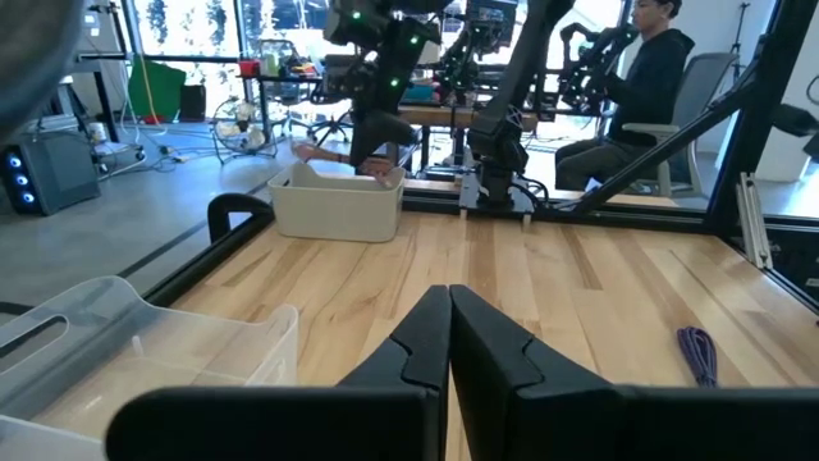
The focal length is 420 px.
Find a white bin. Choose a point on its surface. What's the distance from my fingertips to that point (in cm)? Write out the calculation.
Where the fingertips would meet: at (450, 307), depth ~ 11.0 cm
White bin: at (330, 209), depth ~ 59.8 cm
Ahead = object depth - fingertip depth = 59.8 - 11.0 = 48.8 cm
Right of the fingertips ~ -12.8 cm
Down from the fingertips ~ -5.6 cm
Distance = sqrt(ahead**2 + right**2 + down**2) = sqrt(48.8**2 + (-12.8)**2 + (-5.6)**2) = 50.8 cm
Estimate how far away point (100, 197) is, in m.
3.015
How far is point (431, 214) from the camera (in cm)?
73.1
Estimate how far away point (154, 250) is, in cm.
228.8
